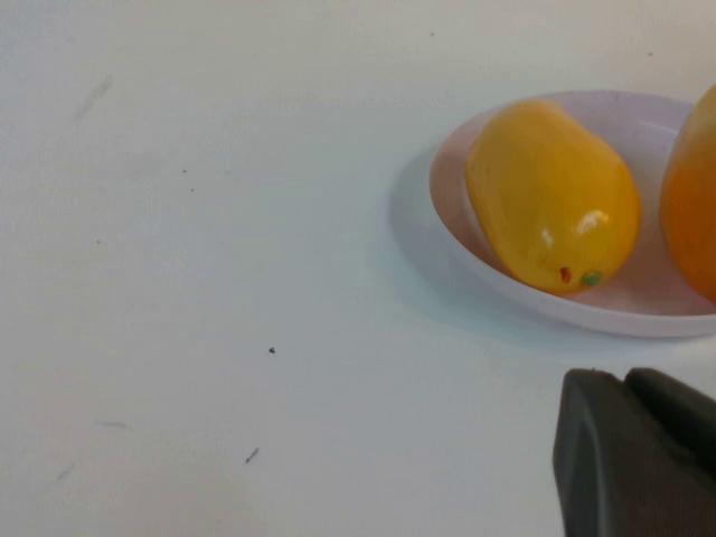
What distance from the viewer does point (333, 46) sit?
50.8 cm

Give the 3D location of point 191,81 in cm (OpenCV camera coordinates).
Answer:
(-11.2, -14.1, 47.3)

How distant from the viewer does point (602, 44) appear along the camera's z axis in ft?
1.61

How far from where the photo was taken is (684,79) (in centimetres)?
44.7

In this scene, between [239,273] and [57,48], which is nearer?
[239,273]

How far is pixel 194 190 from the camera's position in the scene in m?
0.38

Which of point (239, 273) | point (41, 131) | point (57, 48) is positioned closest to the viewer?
point (239, 273)

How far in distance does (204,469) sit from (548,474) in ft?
0.40

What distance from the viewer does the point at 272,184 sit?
377 mm

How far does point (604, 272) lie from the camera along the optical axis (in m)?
0.27

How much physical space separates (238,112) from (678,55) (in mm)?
304

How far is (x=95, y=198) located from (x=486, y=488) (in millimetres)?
260

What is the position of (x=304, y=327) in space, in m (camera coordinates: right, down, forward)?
(-0.021, 0.019, 0.294)

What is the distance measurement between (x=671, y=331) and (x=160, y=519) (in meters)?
0.20

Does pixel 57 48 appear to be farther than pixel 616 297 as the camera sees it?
Yes

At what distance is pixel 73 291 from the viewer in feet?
1.04

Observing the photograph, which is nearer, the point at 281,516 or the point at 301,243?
the point at 281,516

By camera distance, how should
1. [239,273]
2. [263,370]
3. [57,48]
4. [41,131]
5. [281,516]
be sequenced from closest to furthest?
[281,516]
[263,370]
[239,273]
[41,131]
[57,48]

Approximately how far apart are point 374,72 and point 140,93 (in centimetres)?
16.0

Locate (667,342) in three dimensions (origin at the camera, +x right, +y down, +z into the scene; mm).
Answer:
(128, 24, 281)

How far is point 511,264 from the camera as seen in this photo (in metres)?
0.29

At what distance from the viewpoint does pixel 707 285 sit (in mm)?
286

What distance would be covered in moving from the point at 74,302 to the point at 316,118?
0.19 m
